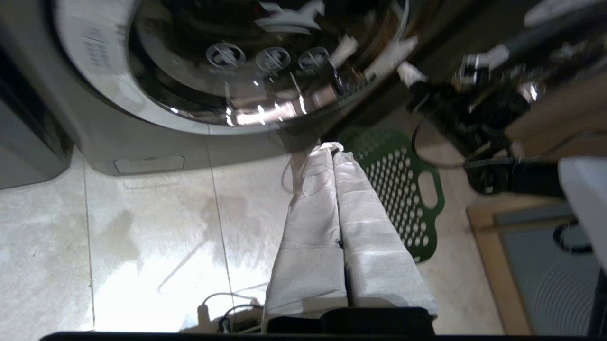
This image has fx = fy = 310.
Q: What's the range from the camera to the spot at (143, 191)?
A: Approximately 90.1 cm
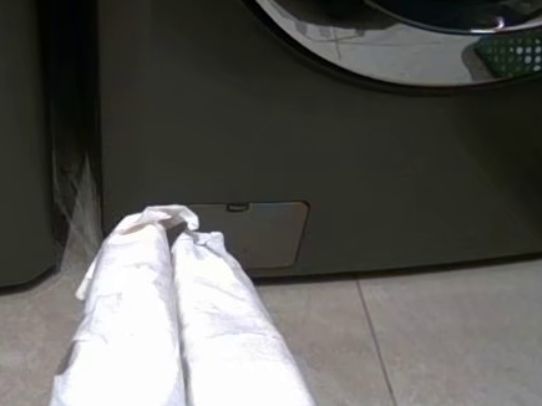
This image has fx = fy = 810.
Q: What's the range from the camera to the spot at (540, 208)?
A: Approximately 102.6 cm
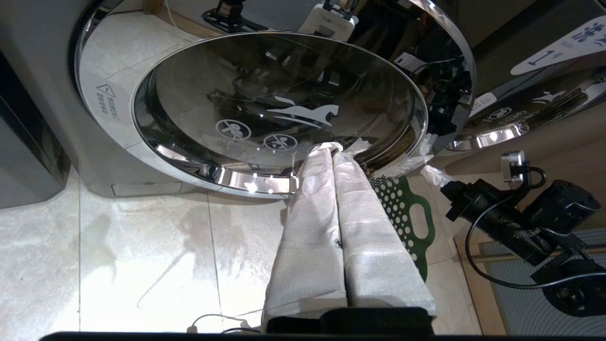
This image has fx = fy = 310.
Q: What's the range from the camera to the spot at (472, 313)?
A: Approximately 125.4 cm
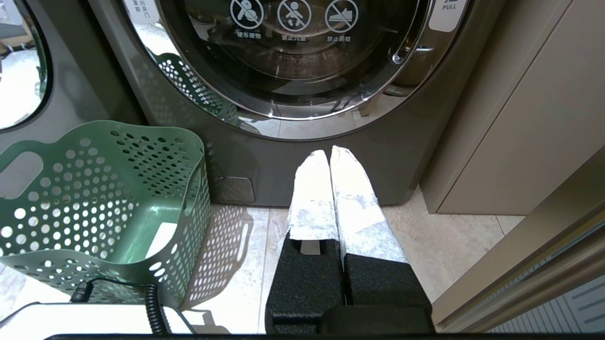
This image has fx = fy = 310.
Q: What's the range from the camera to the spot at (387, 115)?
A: Approximately 61.4 cm
